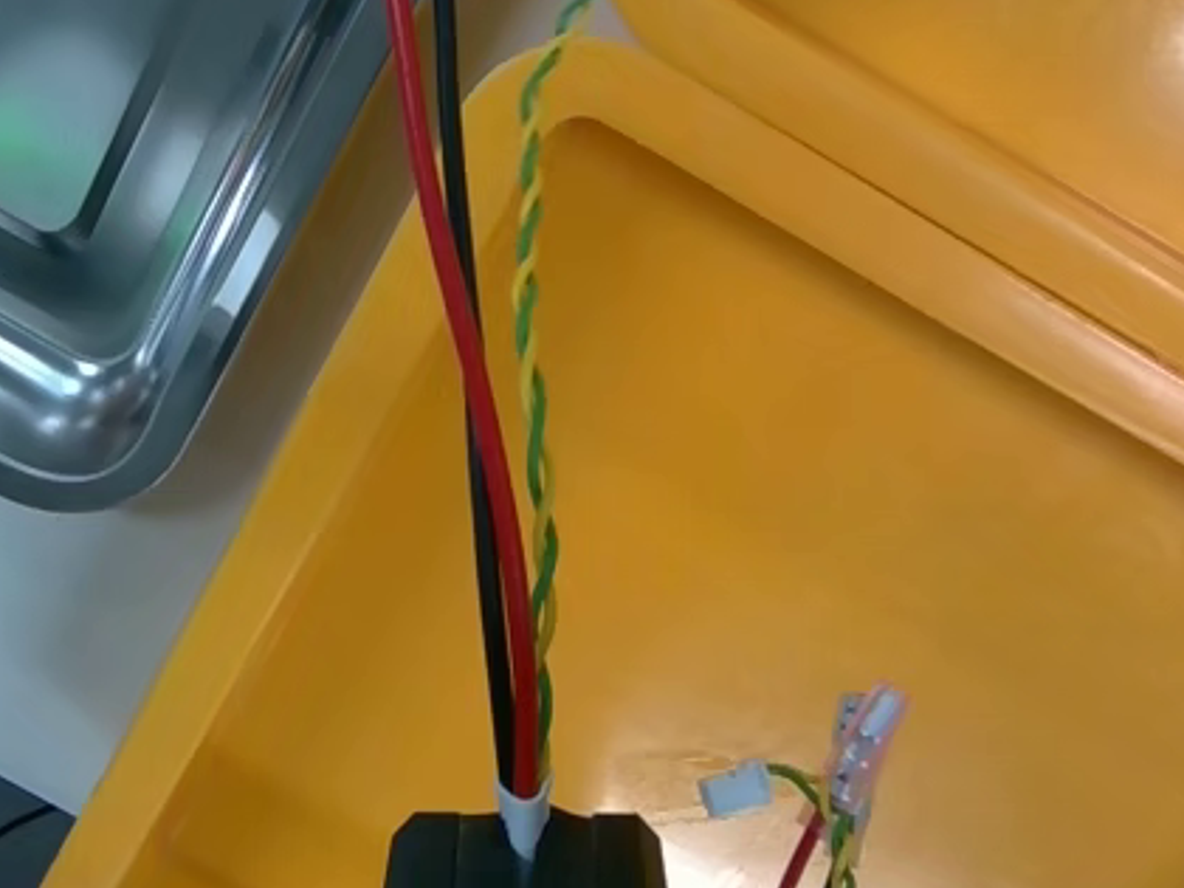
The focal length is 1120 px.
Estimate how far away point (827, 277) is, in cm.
27.7
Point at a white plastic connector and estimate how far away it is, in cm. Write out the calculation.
Position in the image: (745, 787)
Edge pixels: (704, 799), (769, 782)
Size in the image = sqrt((769 - 704)^2 + (799 - 782)^2) = 67 px
Actual size: about 1.9 cm
Distance from the camera = focal length * actual size / size in the image = 1120 * 1.9 / 67 = 31.8 cm
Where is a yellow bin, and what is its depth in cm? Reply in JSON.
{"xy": [779, 429], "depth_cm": 28.9}
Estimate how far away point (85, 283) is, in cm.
29.5
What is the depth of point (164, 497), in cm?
31.3
